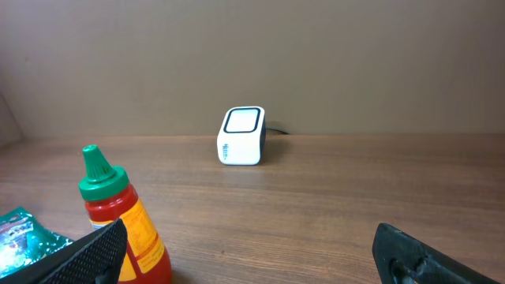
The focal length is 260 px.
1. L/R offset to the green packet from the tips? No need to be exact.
31cm left
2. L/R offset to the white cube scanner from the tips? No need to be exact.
2cm left
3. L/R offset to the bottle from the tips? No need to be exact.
12cm left
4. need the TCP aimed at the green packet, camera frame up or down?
down
